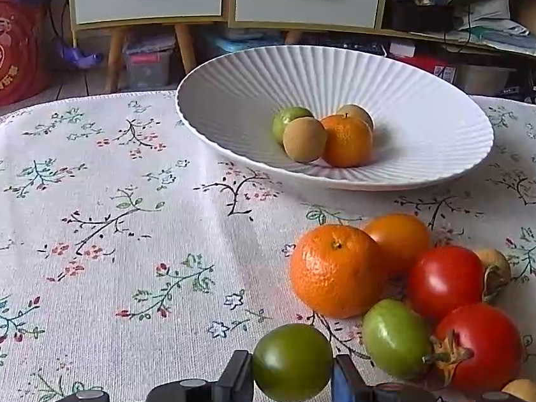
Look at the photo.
**Question:** Should the green fruit near <395, 335> go down or up in the frame in order to reach the white ribbed bowl near <434, 133>?
1: down
2: up
**Answer:** 2: up

**Question:** Choose farther or closer: relative to the camera, which way must the white ribbed bowl near <434, 133> move to reach the green tomato near <292, 360>?
1: farther
2: closer
**Answer:** 2: closer

**Question:** I'm curious, is the green fruit near <395, 335> wider than 1.6 centimetres?
1: Yes
2: No
**Answer:** 1: Yes

**Question:** camera fixed. does the orange tomato near <402, 237> move left or right to get centred horizontally?
1: right
2: left
**Answer:** 2: left

**Question:** To get the green tomato near <292, 360> onto the orange tomato near <402, 237>, is the required image direction down or up?
1: down
2: up
**Answer:** 2: up

**Question:** Seen in the photo, is the orange tomato near <402, 237> positioned left or right of the floral cloth near <97, 251>?
1: right
2: left
**Answer:** 1: right

**Question:** In image coordinates, must the green tomato near <292, 360> move up or down to reach the floral cloth near <97, 251>?
1: up
2: down
**Answer:** 1: up

**Question:** Tell me which way the green fruit near <395, 335> should move sideways to be centred in the frame.
1: right
2: left
**Answer:** 2: left

